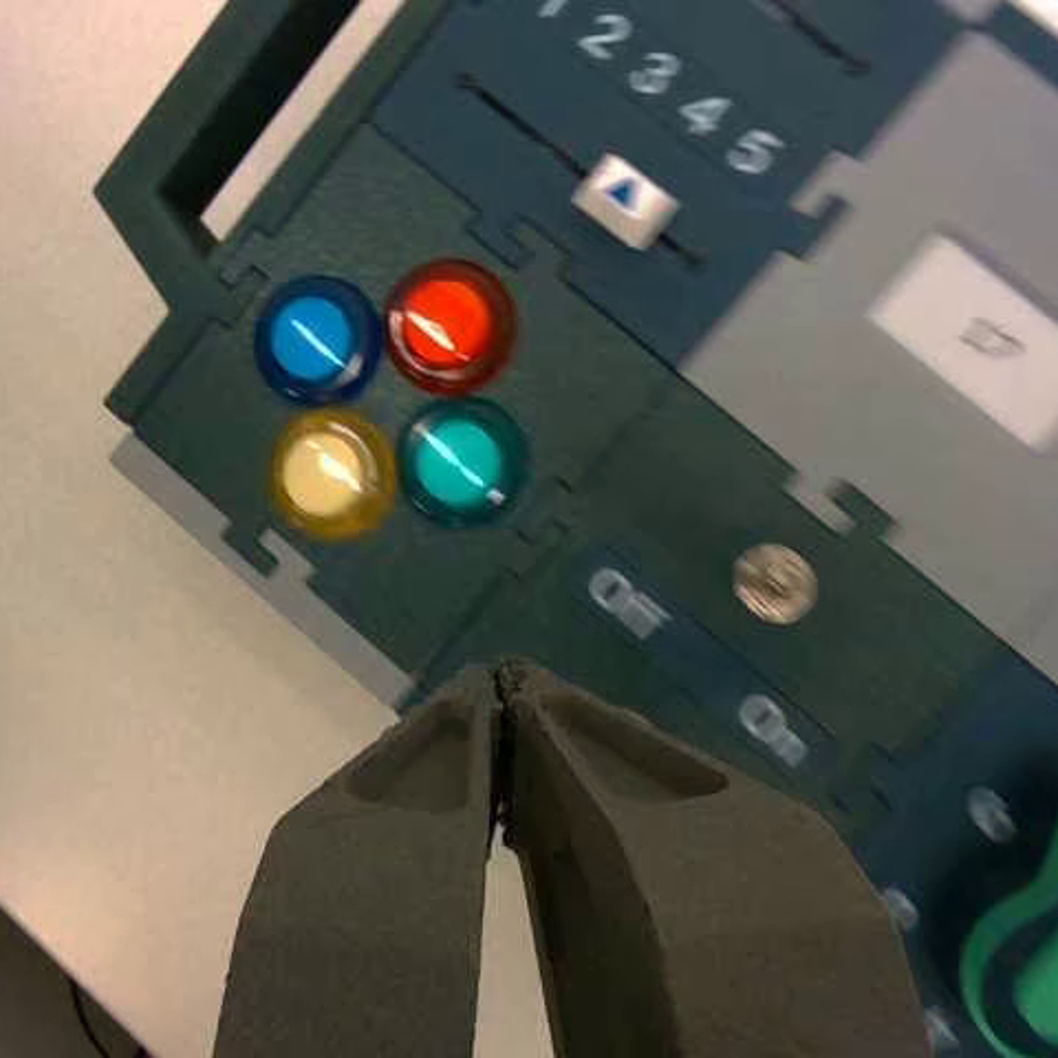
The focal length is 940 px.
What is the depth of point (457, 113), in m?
0.223
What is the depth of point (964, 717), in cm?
21.3
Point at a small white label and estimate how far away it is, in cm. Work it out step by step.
Location: (964, 320)
Edges: (955, 389), (1026, 299)
Size in pixels = √((1026 − 955)² + (389 − 299)²) = 115 px
Actual size ≈ 2.5 cm
Distance from the camera = focal length × actual size / size in pixels = 940 × 2.5 / 115 = 20.4 cm
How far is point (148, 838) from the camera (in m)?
0.343
